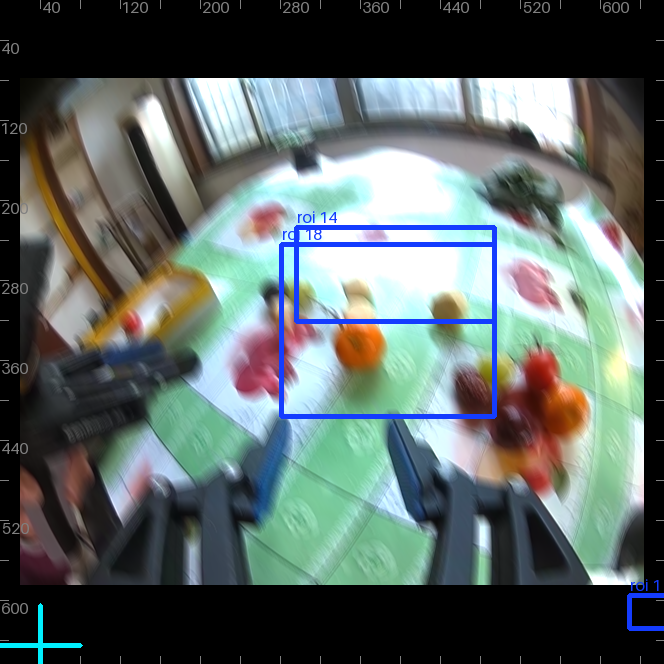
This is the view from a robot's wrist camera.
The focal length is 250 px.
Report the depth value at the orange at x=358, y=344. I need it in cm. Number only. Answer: 16.7
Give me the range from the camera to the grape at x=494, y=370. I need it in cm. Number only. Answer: 14.1
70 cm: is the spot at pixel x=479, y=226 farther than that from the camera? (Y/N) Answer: N
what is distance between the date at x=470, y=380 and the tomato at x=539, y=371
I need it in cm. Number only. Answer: 5.5
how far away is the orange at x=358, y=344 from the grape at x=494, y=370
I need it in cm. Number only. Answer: 9.5
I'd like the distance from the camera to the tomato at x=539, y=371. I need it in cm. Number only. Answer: 12.7
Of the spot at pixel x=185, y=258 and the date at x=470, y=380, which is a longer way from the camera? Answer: spot at pixel x=185, y=258
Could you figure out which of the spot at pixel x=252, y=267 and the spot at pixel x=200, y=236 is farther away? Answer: spot at pixel x=200, y=236
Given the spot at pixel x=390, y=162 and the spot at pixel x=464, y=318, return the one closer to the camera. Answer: spot at pixel x=464, y=318
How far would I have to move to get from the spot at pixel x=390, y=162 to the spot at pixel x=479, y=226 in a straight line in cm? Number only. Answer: 26.8
